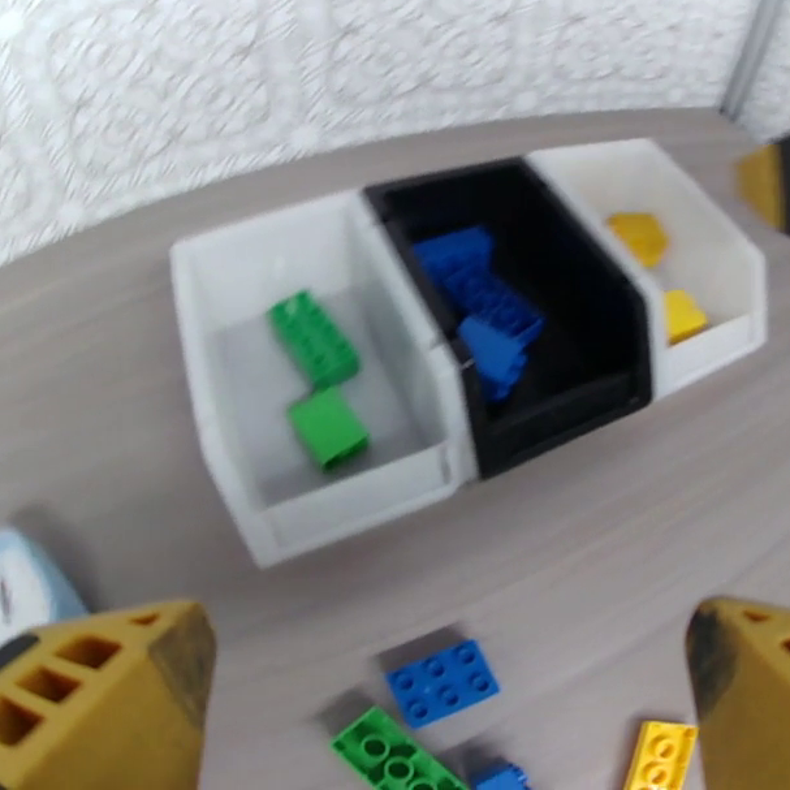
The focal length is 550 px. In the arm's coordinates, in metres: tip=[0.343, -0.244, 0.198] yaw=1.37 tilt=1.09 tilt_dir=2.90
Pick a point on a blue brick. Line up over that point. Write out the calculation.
Blue brick: pixel (440, 680)
Where the gripper would land: (409, 682)
Offset right in the picture ≈ 0.015 m
Offset up in the picture ≈ 0.002 m
Picture right, in the arm's axes = (cos(yaw), sin(yaw)) = (cos(1.37), sin(1.37)) = (0.199, 0.980)
Picture up, in the arm's axes = (-sin(yaw), cos(yaw)) = (-0.980, 0.199)
Move = offset right × picture right + offset up × picture up = 0.015 × (0.199, 0.980) + 0.002 × (-0.980, 0.199) = (0.001, 0.015) m
New position = tip + move = (0.343, -0.244) + (0.001, 0.015) = (0.344, -0.229) m
Distance to move = √(0.001² + 0.015²) = 0.015 m
Lined up already (within 0.02 m)? 0.015 < 0.02, so yes
